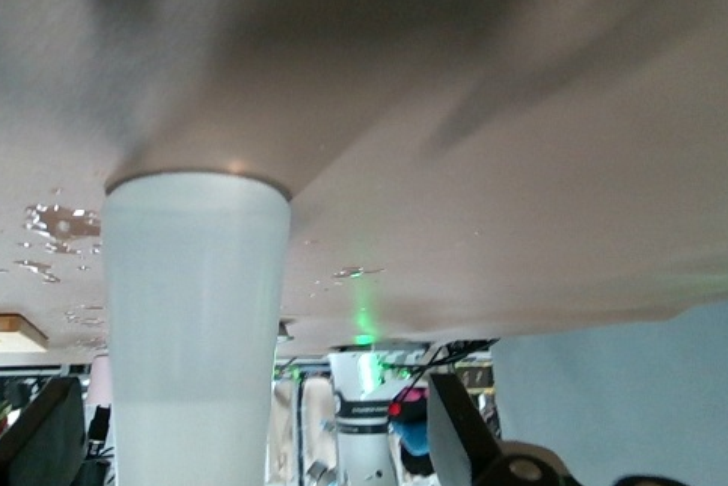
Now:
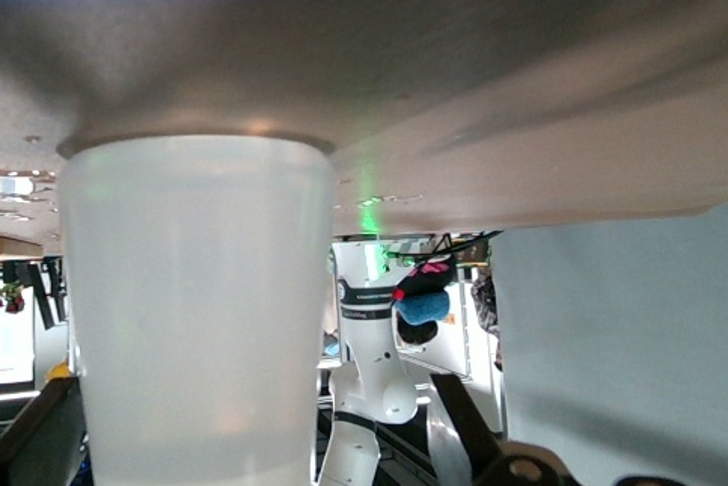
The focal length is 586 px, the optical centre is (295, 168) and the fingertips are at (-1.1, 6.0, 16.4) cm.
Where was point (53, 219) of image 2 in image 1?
[76, 284]
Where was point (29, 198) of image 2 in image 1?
[67, 248]
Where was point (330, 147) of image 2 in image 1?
[290, 192]
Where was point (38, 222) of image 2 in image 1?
[62, 288]
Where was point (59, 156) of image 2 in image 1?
[103, 192]
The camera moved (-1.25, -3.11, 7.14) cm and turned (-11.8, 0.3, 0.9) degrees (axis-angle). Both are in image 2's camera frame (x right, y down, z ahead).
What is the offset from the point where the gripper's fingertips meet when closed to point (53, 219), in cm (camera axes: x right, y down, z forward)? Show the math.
Same point in image 1: (76, 284)
Lens distortion: small
With the camera's turn undone = (76, 284) rotated by (11.8, -0.3, -0.9) degrees = (78, 165)
Disparity in y = 165 − 219 = -54 px
Pixels from centre = 165 − 168 = -3 px
Depth = (focal length × move down − pixels from centre × move ahead) / disparity = (586 × (-3.11) − (-3) × 7.14) / (-54) = (-1822.46 − (-21.42)) / (-54) = -1801.04 / (-54) = 33.4 cm
Right of the camera = (x − centre x) × depth / focal length = (53 − 295) × 33.4 / 586 = -13.8 cm
Down from the camera = (y − centre y) × depth / focal length = (219 − 168) × 33.4 / 586 = 2.9 cm
From the fingertips = (right, down, depth) − fingertips = (-13.8, 2.9, 33.4) − (-1.1, 6.0, 16.4) = (-12.7, -3.1, 17.0) cm
Between the fingers? no
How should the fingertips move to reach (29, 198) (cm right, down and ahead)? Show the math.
Same point in image 1: (67, 248)
Lens distortion: small
With the camera's turn undone = (67, 248) rotated by (11.8, -0.3, -0.9) degrees = (65, 130)
Disparity in y = 130 − 198 = -68 px
Pixels from centre = 130 − 168 = -38 px
Depth = (focal length × move down − pixels from centre × move ahead) / disparity = (586 × (-3.11) − (-38) × 7.14) / (-68) = (-1822.46 − (-271.32)) / (-68) = -1551.14 / (-68) = 22.8 cm
Right of the camera ≈ -10.5 cm
Down from the camera ≈ 1.2 cm
From the fingertips = (right, down, depth) − fingertips = (-10.5, 1.2, 22.8) − (-1.1, 6.0, 16.4) = (-9.4, -4.8, 6.4) cm
Between the fingers? no
